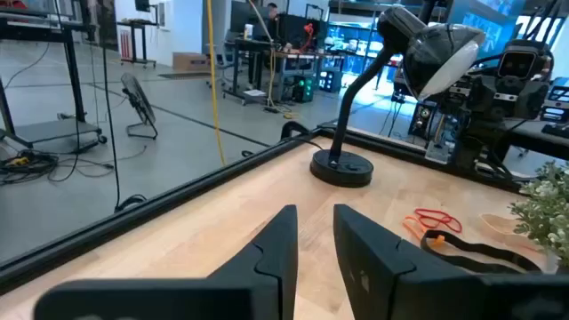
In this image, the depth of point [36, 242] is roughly 1443 mm.
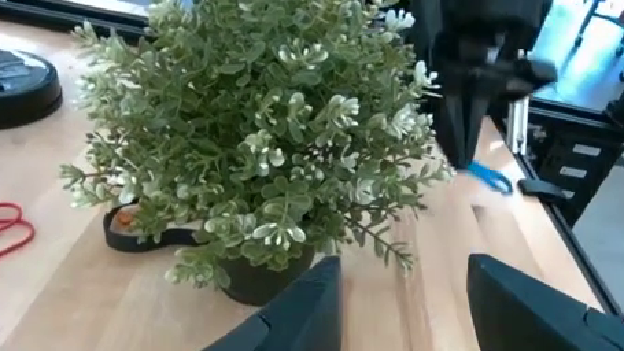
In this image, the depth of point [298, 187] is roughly 195 mm.
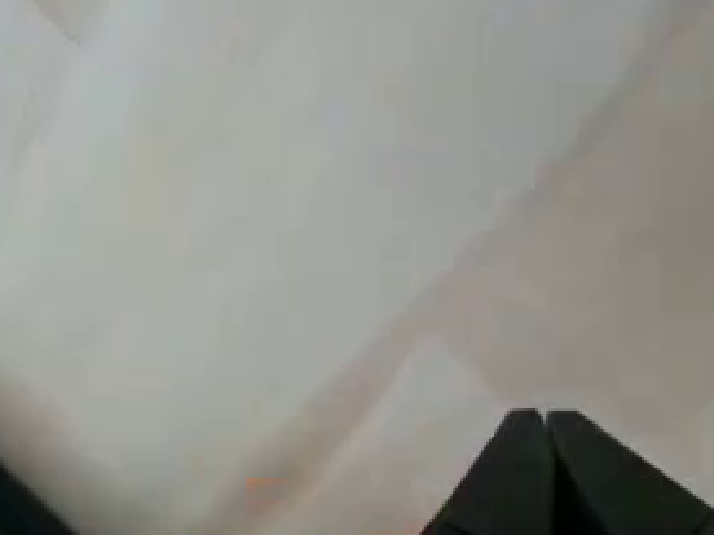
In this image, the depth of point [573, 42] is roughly 142 mm.
